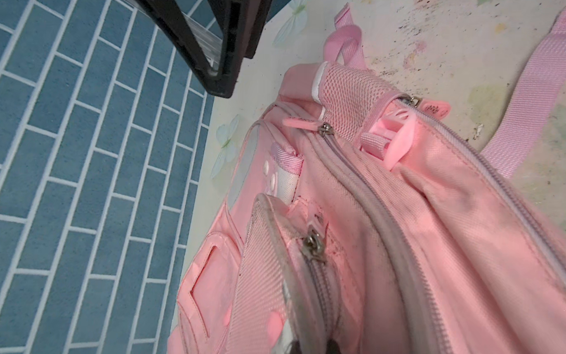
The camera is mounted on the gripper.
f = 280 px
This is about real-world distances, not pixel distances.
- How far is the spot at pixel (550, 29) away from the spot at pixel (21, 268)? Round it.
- 0.61 metres.
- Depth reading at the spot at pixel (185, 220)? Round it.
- 0.56 metres.
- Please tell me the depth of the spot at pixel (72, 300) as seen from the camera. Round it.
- 0.43 metres.
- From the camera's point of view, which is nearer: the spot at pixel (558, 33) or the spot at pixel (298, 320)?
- The spot at pixel (298, 320).
